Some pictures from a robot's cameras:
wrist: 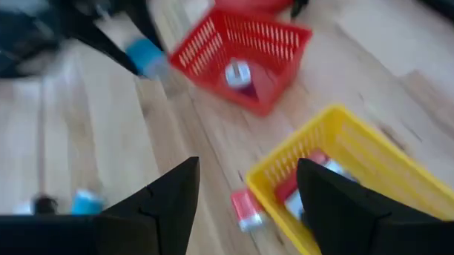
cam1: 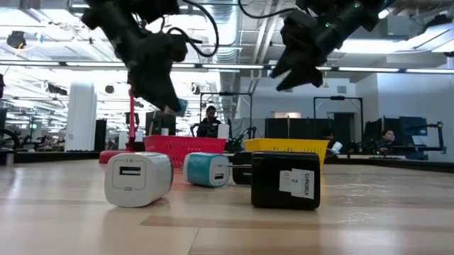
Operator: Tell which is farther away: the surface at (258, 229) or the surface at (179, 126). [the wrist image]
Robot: The surface at (179, 126).
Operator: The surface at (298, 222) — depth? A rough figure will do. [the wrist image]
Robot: 228 mm.
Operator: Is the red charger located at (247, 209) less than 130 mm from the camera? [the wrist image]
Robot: No.
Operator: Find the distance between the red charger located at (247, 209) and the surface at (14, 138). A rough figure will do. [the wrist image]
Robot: 442 mm.
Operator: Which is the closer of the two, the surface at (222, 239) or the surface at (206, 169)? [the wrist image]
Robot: The surface at (222, 239).
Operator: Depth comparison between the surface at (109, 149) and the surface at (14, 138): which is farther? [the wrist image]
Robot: The surface at (14, 138).
